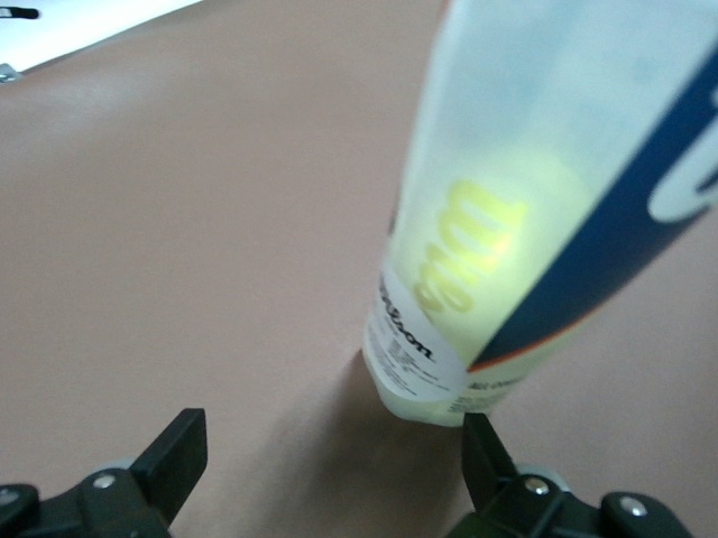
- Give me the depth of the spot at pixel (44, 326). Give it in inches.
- 9 inches
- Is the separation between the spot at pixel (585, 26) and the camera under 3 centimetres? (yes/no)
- No
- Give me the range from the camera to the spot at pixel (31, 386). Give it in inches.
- 8 inches
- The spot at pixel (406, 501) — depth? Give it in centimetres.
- 20 centimetres
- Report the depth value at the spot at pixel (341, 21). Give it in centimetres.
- 43 centimetres
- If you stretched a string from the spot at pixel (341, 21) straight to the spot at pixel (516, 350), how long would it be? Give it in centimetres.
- 41 centimetres
